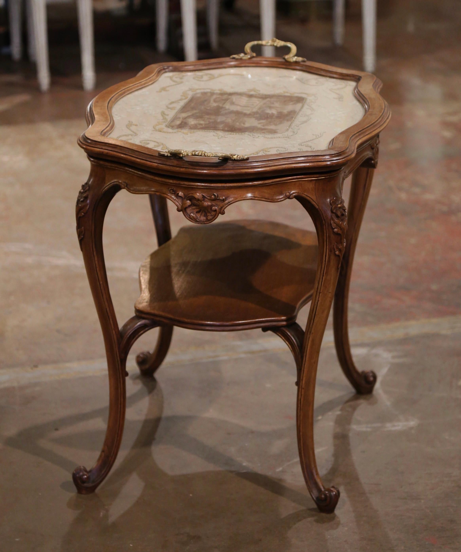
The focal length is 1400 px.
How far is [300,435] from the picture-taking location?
313 cm

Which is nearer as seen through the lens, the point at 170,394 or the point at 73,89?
the point at 170,394

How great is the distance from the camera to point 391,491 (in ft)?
10.8

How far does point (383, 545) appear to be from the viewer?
9.93 ft

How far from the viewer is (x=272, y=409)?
3.86m

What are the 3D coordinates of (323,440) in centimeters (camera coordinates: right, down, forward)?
(24, 43, 365)

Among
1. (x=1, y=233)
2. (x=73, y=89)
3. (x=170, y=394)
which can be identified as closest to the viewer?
(x=170, y=394)

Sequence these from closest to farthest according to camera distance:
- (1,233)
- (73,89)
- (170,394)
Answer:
(170,394) → (1,233) → (73,89)

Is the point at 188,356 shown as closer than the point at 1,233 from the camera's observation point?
Yes

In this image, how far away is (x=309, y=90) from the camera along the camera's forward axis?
342 centimetres

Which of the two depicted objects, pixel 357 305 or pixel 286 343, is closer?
pixel 286 343

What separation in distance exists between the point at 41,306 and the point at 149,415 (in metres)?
1.08

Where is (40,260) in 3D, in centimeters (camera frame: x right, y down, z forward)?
(-73, -6, 537)

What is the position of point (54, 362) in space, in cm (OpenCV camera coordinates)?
(-54, 26, 425)

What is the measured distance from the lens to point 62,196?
6367 mm

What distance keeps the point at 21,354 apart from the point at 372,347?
1091 millimetres

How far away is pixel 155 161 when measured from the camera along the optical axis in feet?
8.30

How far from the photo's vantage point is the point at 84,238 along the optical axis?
2863 millimetres

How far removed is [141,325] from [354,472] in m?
0.69

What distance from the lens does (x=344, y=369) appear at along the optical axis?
3863 mm

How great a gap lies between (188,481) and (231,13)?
33.7 ft

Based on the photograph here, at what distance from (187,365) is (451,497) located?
3.93 ft

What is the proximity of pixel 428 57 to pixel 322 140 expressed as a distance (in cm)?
769
